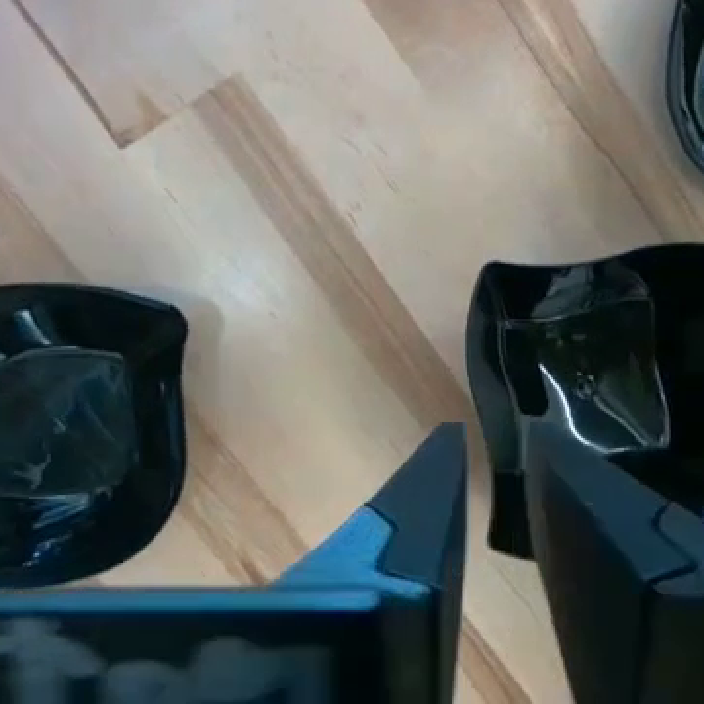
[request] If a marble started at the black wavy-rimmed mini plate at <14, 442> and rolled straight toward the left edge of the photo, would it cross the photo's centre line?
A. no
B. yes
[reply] A. no
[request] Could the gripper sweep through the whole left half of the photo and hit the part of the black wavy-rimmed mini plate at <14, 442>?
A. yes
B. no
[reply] A. yes
